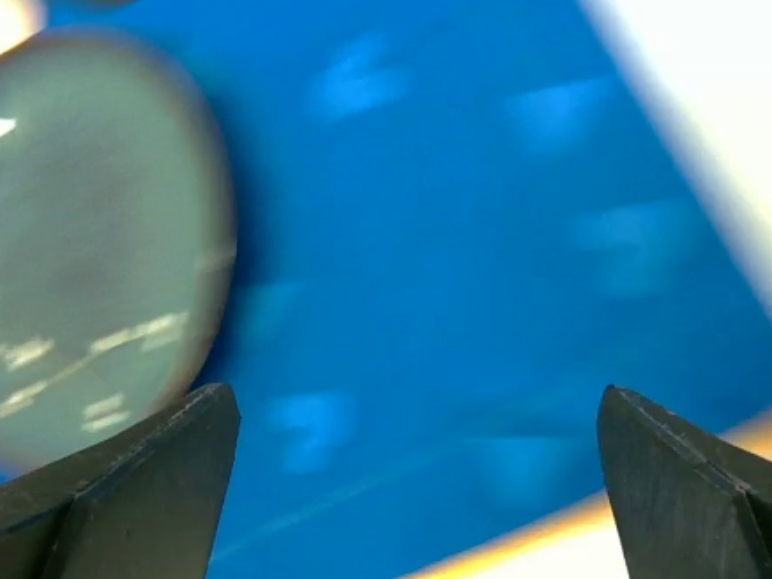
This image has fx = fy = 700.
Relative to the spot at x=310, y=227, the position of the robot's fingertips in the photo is lower.
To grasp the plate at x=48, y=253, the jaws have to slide left.
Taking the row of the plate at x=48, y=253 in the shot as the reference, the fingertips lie below it.
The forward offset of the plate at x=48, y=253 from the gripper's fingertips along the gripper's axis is 172mm.
